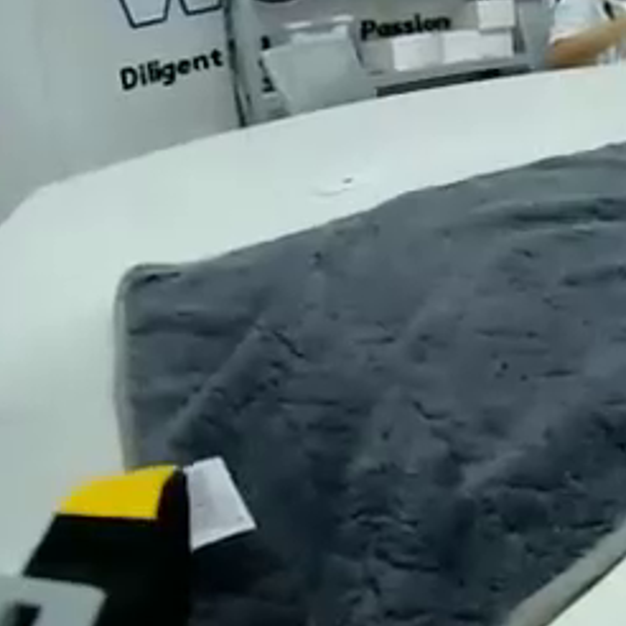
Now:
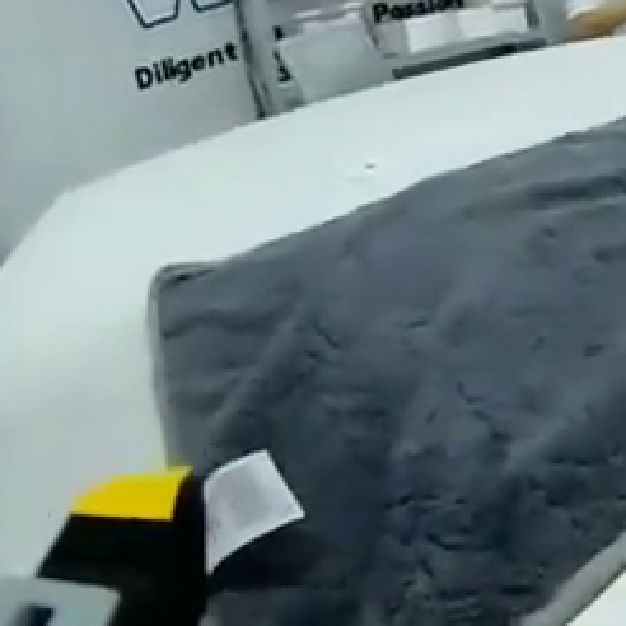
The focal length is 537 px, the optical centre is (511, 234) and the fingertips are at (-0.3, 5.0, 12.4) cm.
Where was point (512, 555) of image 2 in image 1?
[462, 578]
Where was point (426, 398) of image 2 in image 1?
[382, 415]
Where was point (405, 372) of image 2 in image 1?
[368, 387]
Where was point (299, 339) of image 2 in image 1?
[263, 348]
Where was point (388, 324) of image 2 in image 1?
[354, 338]
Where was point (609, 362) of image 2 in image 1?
[574, 387]
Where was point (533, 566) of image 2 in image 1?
[483, 590]
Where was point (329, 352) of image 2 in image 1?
[293, 363]
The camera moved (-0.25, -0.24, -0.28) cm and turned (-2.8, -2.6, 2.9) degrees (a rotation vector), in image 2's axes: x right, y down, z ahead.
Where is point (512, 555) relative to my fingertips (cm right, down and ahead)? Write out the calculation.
In image 1: (462, 578)
Lens distortion: too large to triangulate
Depth: about 13.8 cm
Right of the camera: about 0.0 cm
Down from the camera: about 9.5 cm
From the fingertips = (right, down, depth) - fingertips = (0.0, 9.5, 13.8) - (-0.3, 5.0, 12.4) = (0.3, 4.5, 1.4) cm
If I closed now, would that point be between the fingertips? no
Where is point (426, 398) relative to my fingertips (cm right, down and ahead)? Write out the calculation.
In image 1: (382, 415)
Lens distortion: too large to triangulate
Depth: about 20.1 cm
Right of the camera: about -3.3 cm
Down from the camera: about 6.4 cm
From the fingertips = (right, down, depth) - fingertips = (-3.3, 6.4, 20.1) - (-0.3, 5.0, 12.4) = (-3.0, 1.4, 7.7) cm
If I closed now, would that point be between the fingertips? no
